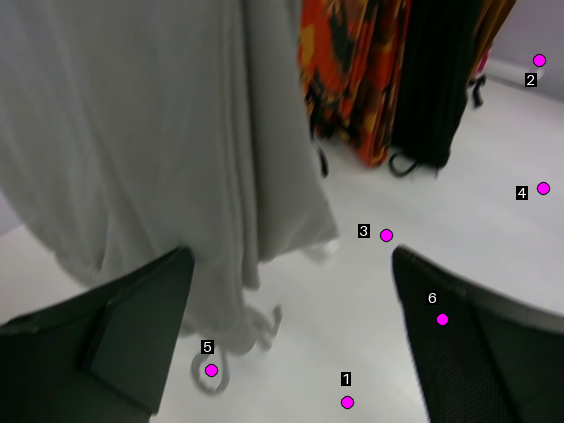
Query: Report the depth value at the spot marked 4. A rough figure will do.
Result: Roughly 487mm
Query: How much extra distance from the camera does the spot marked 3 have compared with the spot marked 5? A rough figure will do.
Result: Roughly 96mm
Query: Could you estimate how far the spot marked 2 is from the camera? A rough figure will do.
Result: Roughly 629mm
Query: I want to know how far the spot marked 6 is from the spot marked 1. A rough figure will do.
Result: Roughly 276mm
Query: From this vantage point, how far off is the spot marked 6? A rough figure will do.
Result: Roughly 99mm
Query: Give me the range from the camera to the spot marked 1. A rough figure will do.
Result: Roughly 329mm
